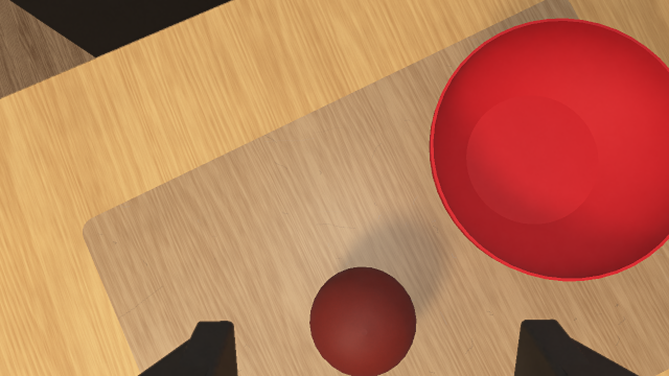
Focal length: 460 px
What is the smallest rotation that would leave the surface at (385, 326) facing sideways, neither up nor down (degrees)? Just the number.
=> 68
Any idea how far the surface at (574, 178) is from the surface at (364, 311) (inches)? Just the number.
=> 7.1
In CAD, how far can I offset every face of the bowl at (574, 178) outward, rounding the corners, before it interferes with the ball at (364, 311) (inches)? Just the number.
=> 1.9
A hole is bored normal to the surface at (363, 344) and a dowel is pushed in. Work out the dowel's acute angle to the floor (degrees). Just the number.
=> 79
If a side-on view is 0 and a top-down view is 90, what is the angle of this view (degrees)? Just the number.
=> 85
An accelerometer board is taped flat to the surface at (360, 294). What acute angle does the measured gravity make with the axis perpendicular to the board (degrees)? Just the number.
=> 37
